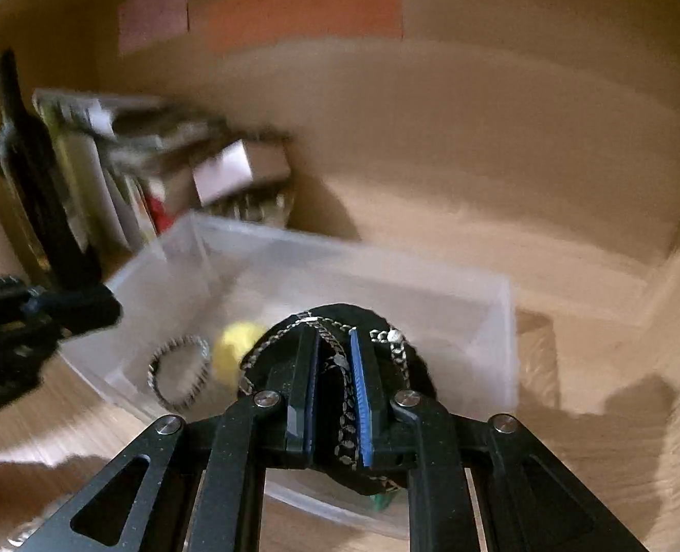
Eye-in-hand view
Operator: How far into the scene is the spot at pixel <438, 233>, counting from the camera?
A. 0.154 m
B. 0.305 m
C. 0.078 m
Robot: B. 0.305 m
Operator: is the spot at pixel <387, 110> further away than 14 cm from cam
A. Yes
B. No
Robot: A. Yes
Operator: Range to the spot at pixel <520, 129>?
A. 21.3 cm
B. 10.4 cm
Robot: A. 21.3 cm
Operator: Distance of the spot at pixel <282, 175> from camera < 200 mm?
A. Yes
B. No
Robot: B. No
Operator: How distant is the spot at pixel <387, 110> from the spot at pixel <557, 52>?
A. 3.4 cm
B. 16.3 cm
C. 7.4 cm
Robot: B. 16.3 cm
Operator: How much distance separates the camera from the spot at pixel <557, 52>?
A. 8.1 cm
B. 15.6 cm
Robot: B. 15.6 cm
